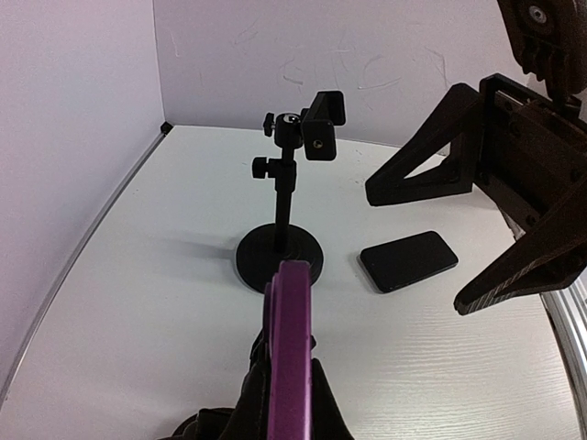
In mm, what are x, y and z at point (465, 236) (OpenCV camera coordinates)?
(297, 36, 455)

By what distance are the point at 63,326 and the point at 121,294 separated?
0.090m

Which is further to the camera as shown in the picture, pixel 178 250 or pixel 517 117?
pixel 178 250

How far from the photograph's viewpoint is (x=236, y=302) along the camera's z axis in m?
0.357

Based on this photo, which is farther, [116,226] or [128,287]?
[116,226]

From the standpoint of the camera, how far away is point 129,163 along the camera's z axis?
56.7 cm

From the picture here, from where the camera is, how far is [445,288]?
380mm

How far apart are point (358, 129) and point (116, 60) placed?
52.3 centimetres

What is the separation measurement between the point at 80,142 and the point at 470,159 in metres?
0.494

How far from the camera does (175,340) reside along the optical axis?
31.2 cm

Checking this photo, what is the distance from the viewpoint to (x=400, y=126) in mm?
665

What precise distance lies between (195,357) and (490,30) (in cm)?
78.5

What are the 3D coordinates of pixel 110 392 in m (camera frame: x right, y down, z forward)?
(-0.183, 0.187, 0.256)

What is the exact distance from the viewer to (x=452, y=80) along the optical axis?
22.73 inches

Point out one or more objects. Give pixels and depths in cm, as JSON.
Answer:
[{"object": "phone", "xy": [293, 313], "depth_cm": 6.3}, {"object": "clamp", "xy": [292, 183], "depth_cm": 31.7}]

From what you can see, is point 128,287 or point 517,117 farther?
point 128,287

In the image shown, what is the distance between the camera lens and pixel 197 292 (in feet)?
1.186

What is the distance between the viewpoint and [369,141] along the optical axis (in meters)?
0.697
